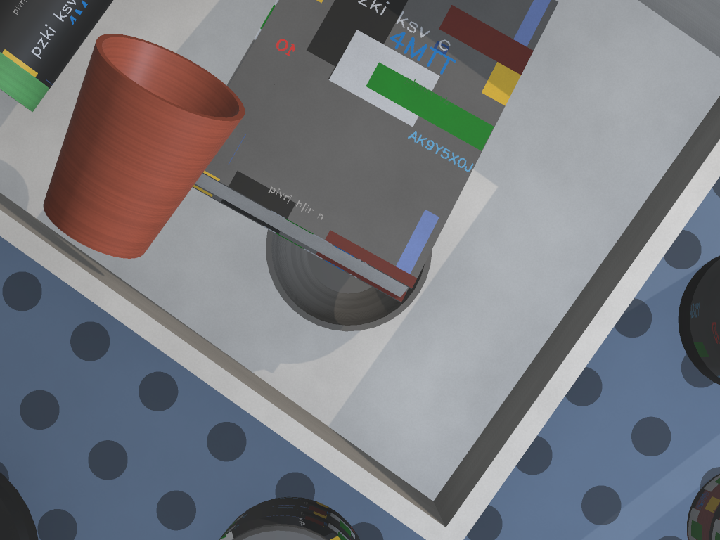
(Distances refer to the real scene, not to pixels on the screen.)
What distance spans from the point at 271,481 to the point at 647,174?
0.847ft

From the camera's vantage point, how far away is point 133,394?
1.102 metres

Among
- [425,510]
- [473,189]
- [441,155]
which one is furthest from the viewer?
[473,189]

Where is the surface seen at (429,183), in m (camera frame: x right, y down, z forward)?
(0.034, -0.043, 1.028)

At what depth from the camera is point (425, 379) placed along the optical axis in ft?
3.605

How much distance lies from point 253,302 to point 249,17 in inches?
5.99

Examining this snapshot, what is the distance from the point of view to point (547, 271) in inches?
43.35

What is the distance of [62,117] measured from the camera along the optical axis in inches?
43.50

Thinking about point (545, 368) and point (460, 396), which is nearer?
point (545, 368)

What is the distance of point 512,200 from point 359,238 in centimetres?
12.6

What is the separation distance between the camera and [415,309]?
3.610 ft

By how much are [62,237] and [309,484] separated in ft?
0.608

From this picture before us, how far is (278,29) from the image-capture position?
1.038 metres

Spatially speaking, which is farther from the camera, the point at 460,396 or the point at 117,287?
the point at 460,396

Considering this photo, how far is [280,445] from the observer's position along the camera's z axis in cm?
110.1

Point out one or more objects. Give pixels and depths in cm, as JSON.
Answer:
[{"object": "cup", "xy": [136, 144], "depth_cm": 93.9}]

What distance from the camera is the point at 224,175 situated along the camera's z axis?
1.003 metres

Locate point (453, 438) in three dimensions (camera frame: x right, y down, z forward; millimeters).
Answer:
(49, 89, 1098)
